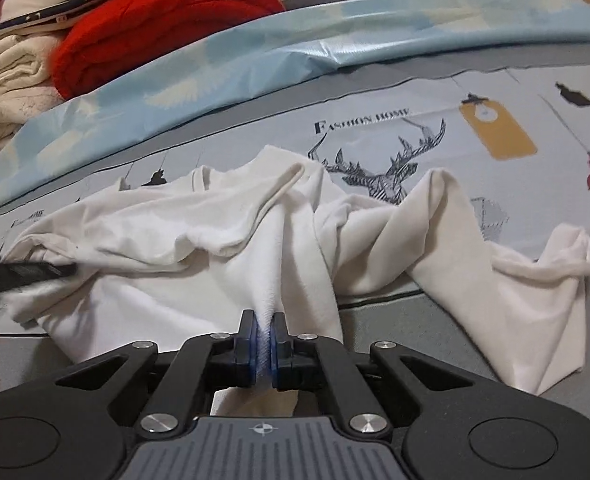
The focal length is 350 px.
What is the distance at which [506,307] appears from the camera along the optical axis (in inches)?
8.02

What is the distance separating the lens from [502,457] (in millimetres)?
45

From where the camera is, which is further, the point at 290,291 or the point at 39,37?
the point at 39,37

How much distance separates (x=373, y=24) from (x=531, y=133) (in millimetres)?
416

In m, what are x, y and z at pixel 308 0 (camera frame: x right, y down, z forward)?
(0.059, -0.741, 0.927)

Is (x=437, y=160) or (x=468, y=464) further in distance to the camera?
(x=437, y=160)

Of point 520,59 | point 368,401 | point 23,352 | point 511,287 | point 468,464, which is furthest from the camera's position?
point 520,59

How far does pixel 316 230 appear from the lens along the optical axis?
0.24 m

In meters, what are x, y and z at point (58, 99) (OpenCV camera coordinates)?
(-0.624, -0.380, 0.743)

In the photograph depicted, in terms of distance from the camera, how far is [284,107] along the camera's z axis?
20.11 inches

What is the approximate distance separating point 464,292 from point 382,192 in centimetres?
14.7

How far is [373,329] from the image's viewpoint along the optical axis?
250 millimetres

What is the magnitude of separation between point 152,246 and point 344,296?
0.15 m

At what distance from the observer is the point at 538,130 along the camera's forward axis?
33.1cm

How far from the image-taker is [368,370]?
8.7cm

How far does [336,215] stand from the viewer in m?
0.25

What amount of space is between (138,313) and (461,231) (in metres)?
0.25

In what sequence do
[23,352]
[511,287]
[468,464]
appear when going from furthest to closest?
[23,352], [511,287], [468,464]

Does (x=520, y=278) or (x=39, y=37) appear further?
(x=39, y=37)

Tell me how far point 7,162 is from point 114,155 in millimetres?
496

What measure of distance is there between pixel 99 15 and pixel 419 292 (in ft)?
2.75

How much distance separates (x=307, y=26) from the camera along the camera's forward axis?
0.62m

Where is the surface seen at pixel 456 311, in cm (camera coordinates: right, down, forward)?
(11.2, 4.9, 22.5)
